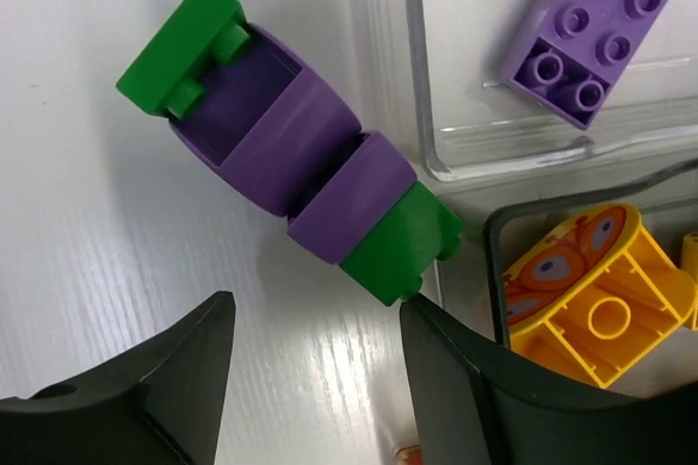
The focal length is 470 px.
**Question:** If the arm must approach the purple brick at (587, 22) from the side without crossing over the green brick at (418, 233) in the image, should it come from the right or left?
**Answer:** Right

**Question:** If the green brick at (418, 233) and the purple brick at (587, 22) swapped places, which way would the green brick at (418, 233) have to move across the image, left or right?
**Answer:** Right

